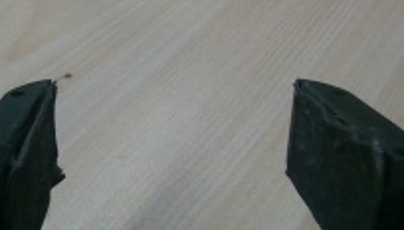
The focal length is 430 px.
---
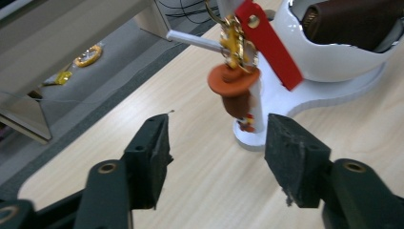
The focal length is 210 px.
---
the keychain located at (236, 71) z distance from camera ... 168 millimetres.
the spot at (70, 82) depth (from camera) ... 2066 millimetres.
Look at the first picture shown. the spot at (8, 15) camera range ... 191 millimetres.
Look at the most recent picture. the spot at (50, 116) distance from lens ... 1803 millimetres.
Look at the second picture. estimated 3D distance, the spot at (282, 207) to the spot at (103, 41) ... 2681 millimetres.
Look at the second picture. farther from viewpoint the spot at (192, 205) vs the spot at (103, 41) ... The spot at (103, 41).
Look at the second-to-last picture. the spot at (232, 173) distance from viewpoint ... 161 millimetres.
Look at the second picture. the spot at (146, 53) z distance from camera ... 1947 millimetres.
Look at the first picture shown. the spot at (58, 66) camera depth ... 177 millimetres.
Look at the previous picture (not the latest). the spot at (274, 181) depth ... 162 millimetres.
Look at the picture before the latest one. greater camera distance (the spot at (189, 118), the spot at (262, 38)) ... The spot at (262, 38).
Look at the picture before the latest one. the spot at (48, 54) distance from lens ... 180 millimetres.
